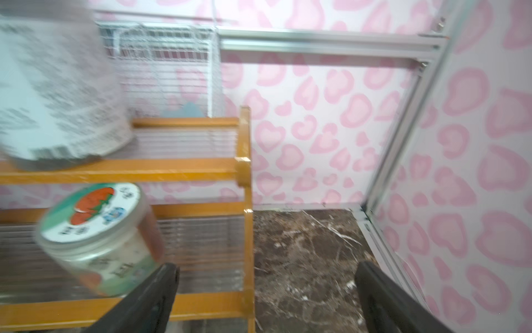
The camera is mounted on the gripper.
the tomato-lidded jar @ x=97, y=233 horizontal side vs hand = Left.
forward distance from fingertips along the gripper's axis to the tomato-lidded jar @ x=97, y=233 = 5.5 cm.
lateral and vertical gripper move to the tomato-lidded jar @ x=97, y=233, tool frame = Left 14.4 cm; down 3.1 cm.
